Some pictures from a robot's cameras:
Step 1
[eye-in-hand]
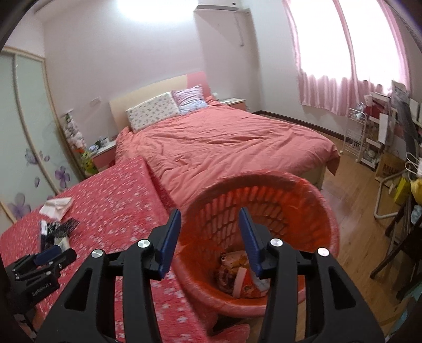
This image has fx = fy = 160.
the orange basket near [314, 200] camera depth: 0.8 ft
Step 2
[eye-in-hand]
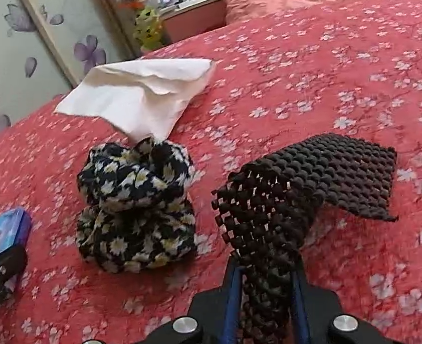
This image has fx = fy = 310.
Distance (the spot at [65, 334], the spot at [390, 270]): 0.5 ft
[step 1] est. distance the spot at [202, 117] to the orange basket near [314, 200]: 5.3 ft
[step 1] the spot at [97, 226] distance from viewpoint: 0.8 ft
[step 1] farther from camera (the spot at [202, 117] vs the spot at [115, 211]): the spot at [202, 117]
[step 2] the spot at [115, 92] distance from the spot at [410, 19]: 0.9 ft
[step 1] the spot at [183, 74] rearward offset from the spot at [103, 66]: 1.8 ft
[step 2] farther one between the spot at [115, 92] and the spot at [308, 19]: the spot at [308, 19]
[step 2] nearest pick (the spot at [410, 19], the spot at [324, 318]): the spot at [324, 318]
